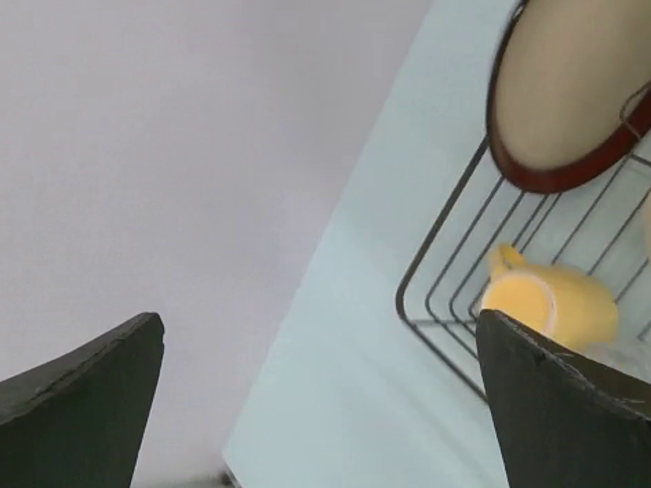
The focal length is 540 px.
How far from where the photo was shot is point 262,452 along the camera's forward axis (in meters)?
0.719

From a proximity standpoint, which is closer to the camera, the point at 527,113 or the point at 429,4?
the point at 527,113

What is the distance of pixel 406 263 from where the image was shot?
0.603 meters

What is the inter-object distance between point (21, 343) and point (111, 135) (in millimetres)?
236

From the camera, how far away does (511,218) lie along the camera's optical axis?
52.2 centimetres

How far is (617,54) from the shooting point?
1.272 ft

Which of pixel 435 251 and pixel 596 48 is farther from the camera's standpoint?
pixel 435 251

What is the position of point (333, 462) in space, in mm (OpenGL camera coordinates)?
(9, -258, -629)

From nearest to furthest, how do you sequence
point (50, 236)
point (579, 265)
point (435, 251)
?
point (579, 265) → point (50, 236) → point (435, 251)

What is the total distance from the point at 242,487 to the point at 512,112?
0.613m

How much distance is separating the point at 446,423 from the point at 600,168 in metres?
0.280

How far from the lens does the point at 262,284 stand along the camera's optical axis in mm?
698

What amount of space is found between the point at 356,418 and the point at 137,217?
1.084 feet

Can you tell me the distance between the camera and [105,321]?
0.587 metres

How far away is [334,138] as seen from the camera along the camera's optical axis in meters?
0.652

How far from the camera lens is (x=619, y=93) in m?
0.408

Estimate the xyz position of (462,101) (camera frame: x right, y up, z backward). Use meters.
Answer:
(0.150, 0.157, -0.589)

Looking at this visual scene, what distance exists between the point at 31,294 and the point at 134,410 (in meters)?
0.469

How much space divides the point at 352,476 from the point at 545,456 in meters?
0.550

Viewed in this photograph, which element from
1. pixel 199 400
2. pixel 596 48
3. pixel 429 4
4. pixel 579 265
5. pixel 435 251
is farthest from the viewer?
pixel 199 400

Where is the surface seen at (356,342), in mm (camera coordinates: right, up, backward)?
(37, -115, -635)

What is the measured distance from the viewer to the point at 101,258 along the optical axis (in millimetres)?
550

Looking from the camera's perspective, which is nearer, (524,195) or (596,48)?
(596,48)
